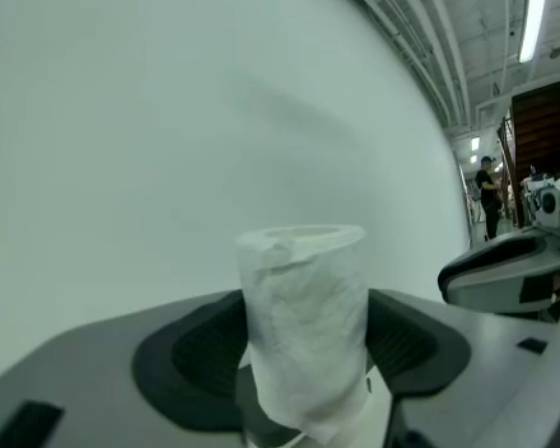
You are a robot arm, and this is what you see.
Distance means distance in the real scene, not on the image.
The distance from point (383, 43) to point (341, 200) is 137.4 cm.
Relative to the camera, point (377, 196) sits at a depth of 39.4 cm.
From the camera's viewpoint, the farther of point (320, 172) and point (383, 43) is point (383, 43).
